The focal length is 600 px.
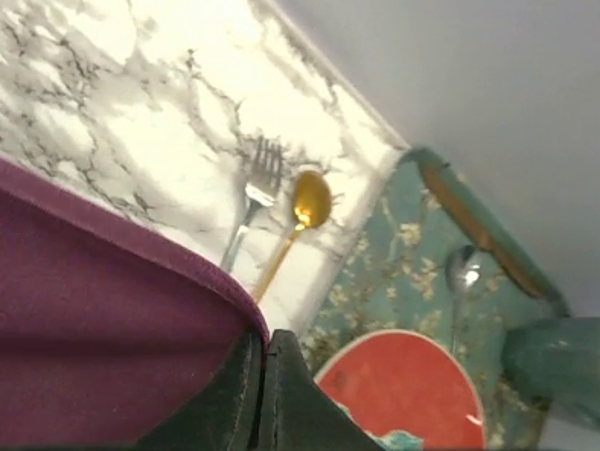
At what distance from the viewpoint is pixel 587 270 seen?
610mm

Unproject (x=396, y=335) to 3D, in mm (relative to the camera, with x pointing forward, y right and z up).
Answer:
(489, 80, -91)

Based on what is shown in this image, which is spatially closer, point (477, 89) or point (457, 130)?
point (477, 89)

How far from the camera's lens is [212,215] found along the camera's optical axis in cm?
44.6

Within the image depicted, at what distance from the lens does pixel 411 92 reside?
0.53 m

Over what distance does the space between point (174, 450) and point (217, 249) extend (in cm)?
37.2

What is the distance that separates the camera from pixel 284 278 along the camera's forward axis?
47.4 cm

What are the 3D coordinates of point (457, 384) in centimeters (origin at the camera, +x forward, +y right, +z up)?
(52.4, 14.0, -14.2)

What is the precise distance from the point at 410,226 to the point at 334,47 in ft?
0.56

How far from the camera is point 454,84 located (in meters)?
0.50

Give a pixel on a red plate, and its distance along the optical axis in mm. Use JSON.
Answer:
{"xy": [404, 384], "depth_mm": 503}

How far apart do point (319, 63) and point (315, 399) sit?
1.512 feet

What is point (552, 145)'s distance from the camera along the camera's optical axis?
50.1cm

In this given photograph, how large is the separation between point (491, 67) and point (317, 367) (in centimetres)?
27.0

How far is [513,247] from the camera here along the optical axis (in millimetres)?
624

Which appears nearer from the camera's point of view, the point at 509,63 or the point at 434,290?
the point at 509,63

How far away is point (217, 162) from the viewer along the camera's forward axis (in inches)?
17.89

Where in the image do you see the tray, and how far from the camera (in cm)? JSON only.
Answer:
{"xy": [389, 255], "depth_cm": 53.3}

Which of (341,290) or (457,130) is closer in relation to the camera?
(341,290)
